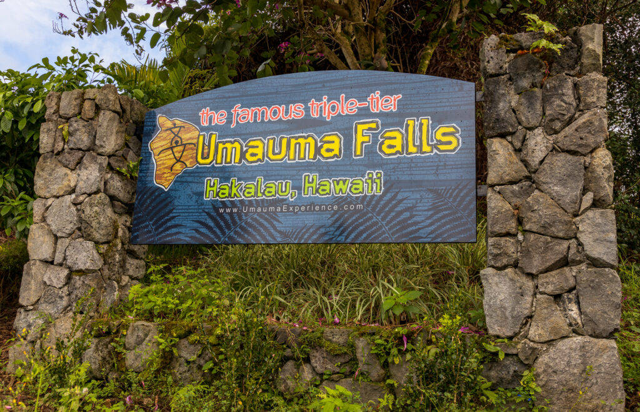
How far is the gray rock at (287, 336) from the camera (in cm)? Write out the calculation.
Edge pixels: (276, 333), (301, 333)
Actual size ~ 18.8 cm
Apparent size = 301 - 276 = 25 px
Focal length ~ 460 px
Depth = focal length * actual size / apparent size = 460 * 18.8 / 25 = 345.9 cm
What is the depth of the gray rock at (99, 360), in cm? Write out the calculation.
Edge pixels: (97, 337), (97, 378)
Actual size ~ 33.3 cm
Apparent size = 378 - 337 = 41 px
Depth = focal length * actual size / apparent size = 460 * 33.3 / 41 = 373.6 cm
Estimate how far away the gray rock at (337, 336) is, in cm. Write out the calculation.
Edge pixels: (323, 332), (349, 337)
Actual size ~ 18.8 cm
Apparent size = sqrt((349 - 323)**2 + (337 - 332)**2) = 26 px
Depth = focal length * actual size / apparent size = 460 * 18.8 / 26 = 332.6 cm
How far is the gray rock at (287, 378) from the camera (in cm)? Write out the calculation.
Edge pixels: (290, 360), (290, 392)
Actual size ~ 24.1 cm
Apparent size = 392 - 360 = 32 px
Depth = focal length * actual size / apparent size = 460 * 24.1 / 32 = 346.4 cm
